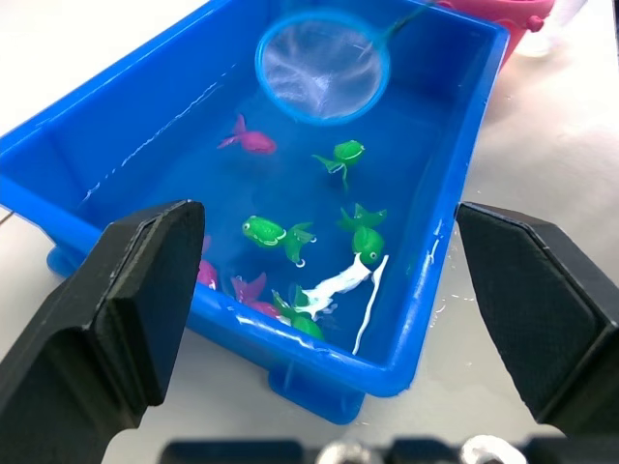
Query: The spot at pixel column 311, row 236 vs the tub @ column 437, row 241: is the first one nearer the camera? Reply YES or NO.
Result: NO
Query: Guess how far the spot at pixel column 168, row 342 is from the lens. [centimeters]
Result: 7.1cm
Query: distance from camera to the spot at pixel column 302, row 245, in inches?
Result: 8.6in
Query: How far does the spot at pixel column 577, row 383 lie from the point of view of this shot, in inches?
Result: 2.4in
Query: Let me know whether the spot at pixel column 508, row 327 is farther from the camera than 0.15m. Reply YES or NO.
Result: NO
